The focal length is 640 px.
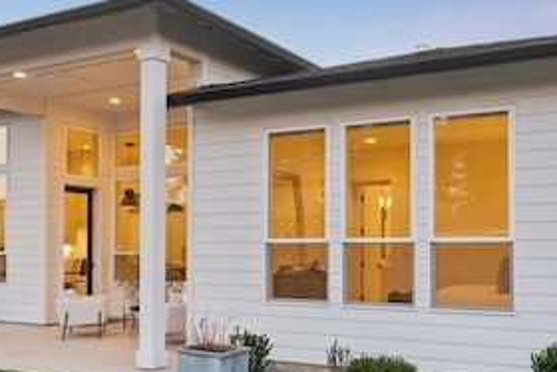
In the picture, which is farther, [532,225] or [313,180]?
[313,180]

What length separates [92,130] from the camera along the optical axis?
11.3m

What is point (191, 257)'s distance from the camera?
7.61 m

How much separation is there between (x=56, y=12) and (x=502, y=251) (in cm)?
540

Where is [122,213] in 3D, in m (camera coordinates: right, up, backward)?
(-2.74, -0.50, -11.17)

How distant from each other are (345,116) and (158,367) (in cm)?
337

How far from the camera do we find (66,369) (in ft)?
22.1

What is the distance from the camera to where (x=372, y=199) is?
6690mm

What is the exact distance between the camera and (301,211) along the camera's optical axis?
23.3 ft

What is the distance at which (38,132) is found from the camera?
1055 cm

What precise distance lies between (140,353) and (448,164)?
3828 mm

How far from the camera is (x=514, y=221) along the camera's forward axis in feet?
19.1

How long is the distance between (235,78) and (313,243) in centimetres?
268

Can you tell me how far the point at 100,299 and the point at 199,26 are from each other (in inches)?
165

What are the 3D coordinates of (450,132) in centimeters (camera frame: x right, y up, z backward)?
(169, 52, -634)

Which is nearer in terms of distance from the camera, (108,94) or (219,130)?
(219,130)

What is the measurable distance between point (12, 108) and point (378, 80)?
20.5 feet

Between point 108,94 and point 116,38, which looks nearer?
point 116,38

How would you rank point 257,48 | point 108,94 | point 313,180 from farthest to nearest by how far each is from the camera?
point 108,94 > point 257,48 > point 313,180

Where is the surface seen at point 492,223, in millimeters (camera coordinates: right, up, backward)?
(2025, -367, -6039)

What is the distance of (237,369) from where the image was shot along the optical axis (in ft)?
19.3

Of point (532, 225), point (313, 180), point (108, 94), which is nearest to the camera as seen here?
point (532, 225)

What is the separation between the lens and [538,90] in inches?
229
